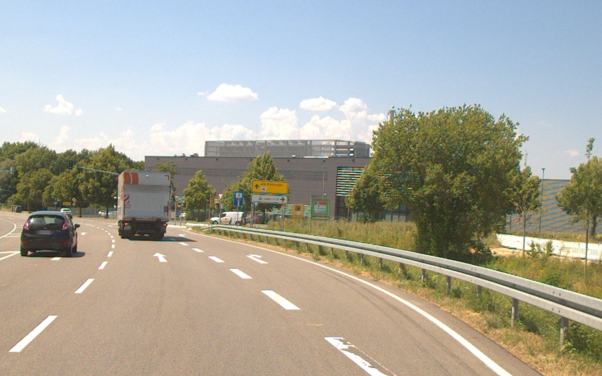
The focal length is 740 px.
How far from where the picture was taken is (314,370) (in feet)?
24.3

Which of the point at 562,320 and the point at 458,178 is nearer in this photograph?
the point at 562,320

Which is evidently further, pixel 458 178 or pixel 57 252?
pixel 458 178

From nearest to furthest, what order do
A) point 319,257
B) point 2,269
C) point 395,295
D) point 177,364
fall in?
point 177,364 < point 395,295 < point 2,269 < point 319,257

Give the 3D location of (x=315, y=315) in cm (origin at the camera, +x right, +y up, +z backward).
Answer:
(22, -191, -1160)

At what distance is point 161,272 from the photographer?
62.7 feet

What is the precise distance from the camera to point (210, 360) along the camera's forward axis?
25.5 feet

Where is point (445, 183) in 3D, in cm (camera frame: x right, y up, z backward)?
(649, 17, -3389)

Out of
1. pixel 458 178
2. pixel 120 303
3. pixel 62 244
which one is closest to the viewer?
pixel 120 303

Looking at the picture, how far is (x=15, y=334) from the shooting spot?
8992 mm

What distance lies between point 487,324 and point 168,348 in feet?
16.3

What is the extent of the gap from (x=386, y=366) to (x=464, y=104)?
2996 cm

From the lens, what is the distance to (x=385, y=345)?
355 inches

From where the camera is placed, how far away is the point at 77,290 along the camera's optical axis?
557 inches

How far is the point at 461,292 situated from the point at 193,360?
8.40 m

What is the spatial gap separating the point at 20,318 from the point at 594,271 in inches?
874

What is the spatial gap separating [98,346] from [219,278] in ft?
31.9

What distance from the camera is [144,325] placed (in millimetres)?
10233

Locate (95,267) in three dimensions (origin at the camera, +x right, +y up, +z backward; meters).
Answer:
(-5.70, -2.10, -20.20)

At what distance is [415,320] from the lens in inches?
448

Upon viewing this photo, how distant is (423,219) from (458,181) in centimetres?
396

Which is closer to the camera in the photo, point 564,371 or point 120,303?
point 564,371

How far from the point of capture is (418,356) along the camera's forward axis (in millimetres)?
8350
